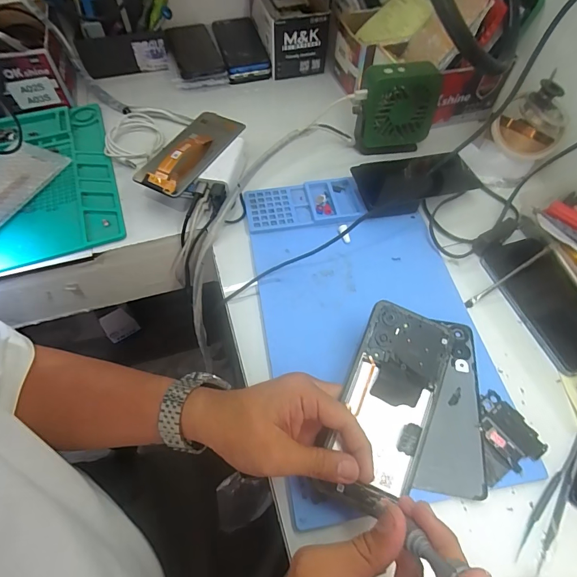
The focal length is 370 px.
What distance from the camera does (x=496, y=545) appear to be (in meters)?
0.297

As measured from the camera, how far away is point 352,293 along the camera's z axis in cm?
41.0

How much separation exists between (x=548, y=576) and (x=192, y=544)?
0.347 m

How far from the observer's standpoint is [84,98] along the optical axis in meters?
0.611

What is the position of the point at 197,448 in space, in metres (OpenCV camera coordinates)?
(-0.079, 0.138, 0.321)

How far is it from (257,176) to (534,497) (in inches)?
18.00

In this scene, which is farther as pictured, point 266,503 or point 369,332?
point 266,503

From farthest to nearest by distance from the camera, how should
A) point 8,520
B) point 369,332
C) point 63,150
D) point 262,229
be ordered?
point 63,150 > point 262,229 > point 369,332 > point 8,520

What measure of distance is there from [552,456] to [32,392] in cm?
46.3

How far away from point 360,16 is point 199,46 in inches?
10.52

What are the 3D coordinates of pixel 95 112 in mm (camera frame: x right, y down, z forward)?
(-298, -273, 574)

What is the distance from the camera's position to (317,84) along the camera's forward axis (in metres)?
0.646

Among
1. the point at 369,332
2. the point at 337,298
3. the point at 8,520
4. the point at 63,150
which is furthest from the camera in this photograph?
the point at 63,150

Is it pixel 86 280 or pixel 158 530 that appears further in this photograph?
pixel 86 280

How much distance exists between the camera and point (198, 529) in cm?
43.0

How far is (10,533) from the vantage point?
0.721 feet

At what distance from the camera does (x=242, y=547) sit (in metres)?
0.436

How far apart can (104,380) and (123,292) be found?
0.671 feet

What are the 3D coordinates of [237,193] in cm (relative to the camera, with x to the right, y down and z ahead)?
(-6.2, -11.7, 45.5)

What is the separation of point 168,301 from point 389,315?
3.219 feet

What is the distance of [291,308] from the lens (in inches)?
15.48

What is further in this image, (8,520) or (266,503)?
(266,503)

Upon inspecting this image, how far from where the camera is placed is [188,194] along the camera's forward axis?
1.591 feet
